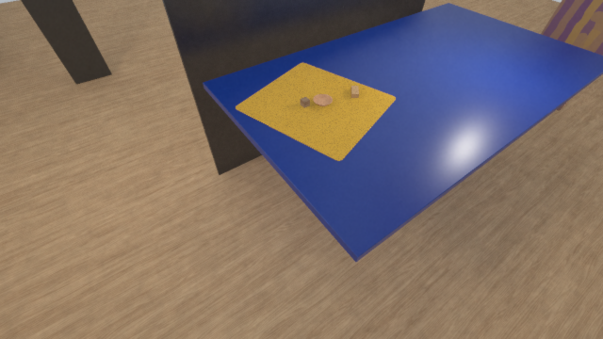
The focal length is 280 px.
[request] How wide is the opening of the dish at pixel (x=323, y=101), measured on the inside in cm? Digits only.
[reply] 6.0
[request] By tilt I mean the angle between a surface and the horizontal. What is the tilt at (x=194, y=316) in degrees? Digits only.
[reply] 0
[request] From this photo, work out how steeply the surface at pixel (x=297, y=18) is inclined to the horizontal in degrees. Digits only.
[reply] 90
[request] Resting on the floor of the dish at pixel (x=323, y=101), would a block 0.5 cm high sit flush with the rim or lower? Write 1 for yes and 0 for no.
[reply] 1
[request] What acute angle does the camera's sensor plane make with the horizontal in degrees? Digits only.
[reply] 42
